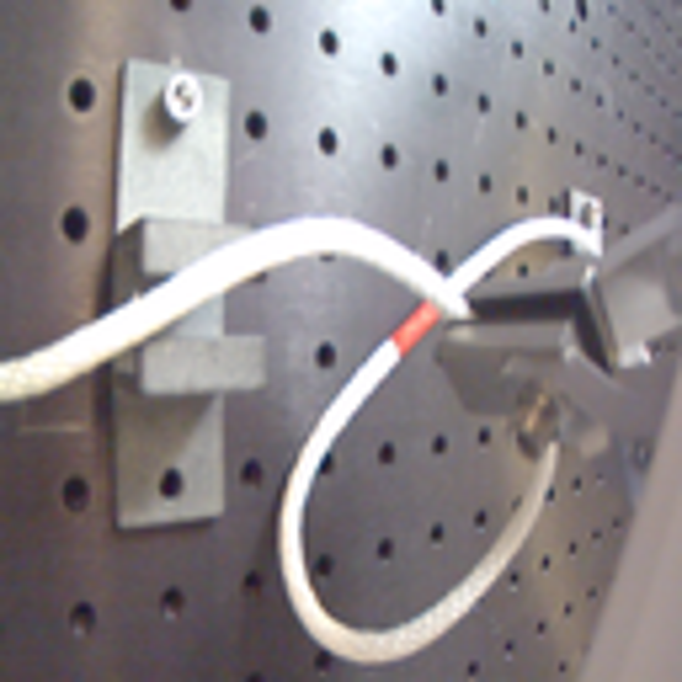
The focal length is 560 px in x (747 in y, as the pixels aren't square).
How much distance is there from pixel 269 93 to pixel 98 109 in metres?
0.050

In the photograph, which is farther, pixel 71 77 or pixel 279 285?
pixel 279 285

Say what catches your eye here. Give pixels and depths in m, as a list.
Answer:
- small grey metal clip fixture (205, 364): 0.115 m

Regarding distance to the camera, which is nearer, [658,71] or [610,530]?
[610,530]

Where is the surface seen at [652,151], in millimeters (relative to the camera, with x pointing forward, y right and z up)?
(318, 198, 94)

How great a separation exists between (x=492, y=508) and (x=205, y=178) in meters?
0.149

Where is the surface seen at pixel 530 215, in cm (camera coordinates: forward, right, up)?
(23.0, 7.9, 4.2)

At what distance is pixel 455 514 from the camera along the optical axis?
0.205 meters

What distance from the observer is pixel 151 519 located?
0.435 ft

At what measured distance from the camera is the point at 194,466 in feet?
0.458

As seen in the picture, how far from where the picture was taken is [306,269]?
16.3 cm

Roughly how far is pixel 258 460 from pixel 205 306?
0.126 feet

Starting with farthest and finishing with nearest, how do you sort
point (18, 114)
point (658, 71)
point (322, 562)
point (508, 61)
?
1. point (658, 71)
2. point (508, 61)
3. point (322, 562)
4. point (18, 114)

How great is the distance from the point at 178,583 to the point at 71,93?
10.4 cm

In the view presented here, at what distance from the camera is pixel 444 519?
201mm

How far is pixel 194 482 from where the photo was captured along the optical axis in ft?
0.458

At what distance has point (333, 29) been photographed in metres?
0.167

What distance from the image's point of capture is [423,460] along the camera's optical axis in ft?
0.634
